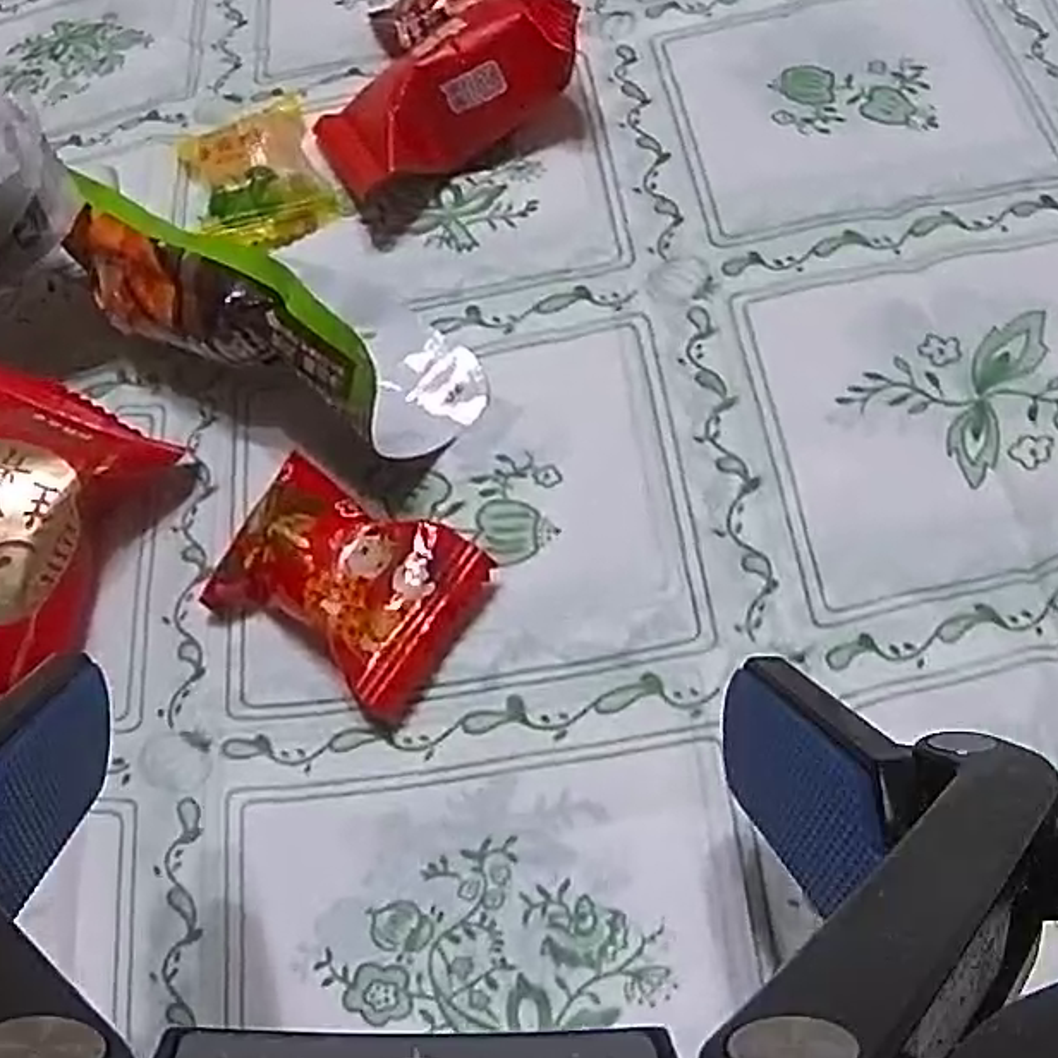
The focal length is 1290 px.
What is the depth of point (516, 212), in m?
0.28
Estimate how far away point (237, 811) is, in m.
0.21
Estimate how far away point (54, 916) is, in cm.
20.0
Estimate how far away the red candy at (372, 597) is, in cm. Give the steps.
Actual size ≈ 4.3 cm
Opposite edges: (248, 515), (448, 648)
Size in the image = √((448 - 248)² + (648 - 515)²) = 240 px
Depth = focal length · actual size / size in the image = 1290 · 4.3 / 240 = 23.1 cm
